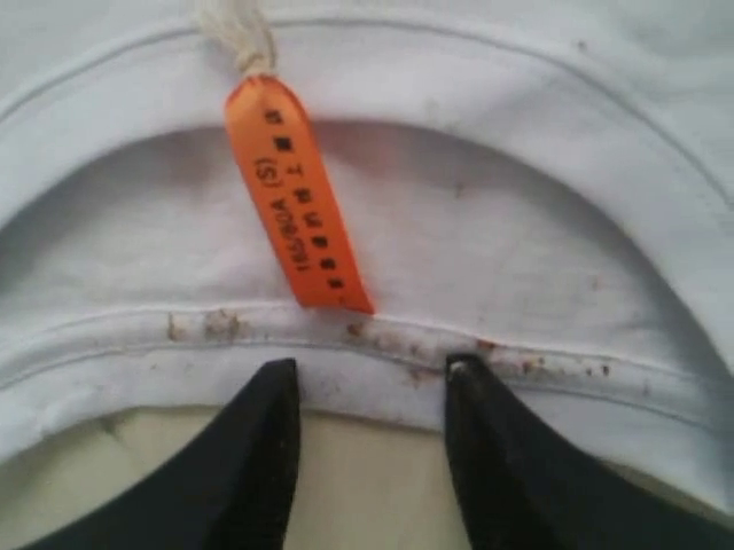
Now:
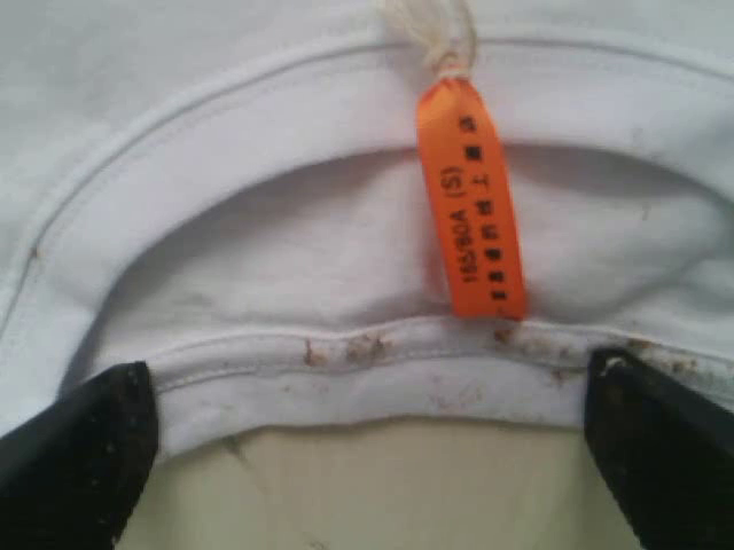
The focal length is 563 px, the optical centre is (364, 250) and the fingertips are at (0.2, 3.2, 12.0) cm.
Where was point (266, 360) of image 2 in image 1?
[133, 338]
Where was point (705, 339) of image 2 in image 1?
[552, 334]
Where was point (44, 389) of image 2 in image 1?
out of view
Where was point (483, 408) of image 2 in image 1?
[343, 402]
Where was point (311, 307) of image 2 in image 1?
[171, 283]
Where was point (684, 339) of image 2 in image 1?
[530, 336]
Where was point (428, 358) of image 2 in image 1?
[287, 344]
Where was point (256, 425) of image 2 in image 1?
[127, 406]
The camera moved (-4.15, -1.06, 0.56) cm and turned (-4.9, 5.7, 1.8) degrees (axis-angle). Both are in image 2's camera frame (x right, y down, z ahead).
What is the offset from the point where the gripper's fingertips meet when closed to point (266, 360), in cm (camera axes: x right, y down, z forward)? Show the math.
Match in image 1: (133, 338)
Lens distortion: small
Corrected for the turn = (133, 338) rotated by (4.9, -5.7, -1.8) degrees = (70, 301)
Shift in x = 70 - 266 = -196 px
Pixels from centre = 70 - 364 = -294 px
Depth = (focal length · move right - pixels from centre · move ahead) / shift = (563 · (-4.15) - (-294) · 0.56) / (-196) = (-2336.45 - (-164.64)) / (-196) = -2171.81 / (-196) = 11.1 cm
Right of the camera = (x - centre x) · depth / focal length = (266 - 364) · 11.1 / 563 = -1.9 cm
Down from the camera = (y - centre y) · depth / focal length = (360 - 250) · 11.1 / 563 = 2.2 cm
From the fingertips = (right, down, depth) - fingertips = (-1.9, 2.2, 11.1) - (0.2, 3.2, 12.0) = (-2.1, -1.0, -0.9) cm
Between the fingers? maybe
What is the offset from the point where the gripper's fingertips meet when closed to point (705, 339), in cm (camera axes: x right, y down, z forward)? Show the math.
Match in image 1: (552, 334)
Lens distortion: small
Corrected for the turn = (552, 334) rotated by (4.9, -5.7, -1.8) degrees = (492, 279)
Shift in x = 492 - 705 = -213 px
Pixels from centre = 492 - 364 = 128 px
Depth = (focal length · move right - pixels from centre · move ahead) / shift = (563 · (-4.15) - 128 · 0.56) / (-213) = (-2336.45 - 71.68) / (-213) = -2408.13 / (-213) = 11.3 cm
Right of the camera = (x - centre x) · depth / focal length = (705 - 364) · 11.3 / 563 = 6.8 cm
Down from the camera = (y - centre y) · depth / focal length = (339 - 250) · 11.3 / 563 = 1.8 cm
From the fingertips = (right, down, depth) - fingertips = (6.8, 1.8, 11.3) - (0.2, 3.2, 12.0) = (6.6, -1.4, -0.7) cm
Between the fingers? no
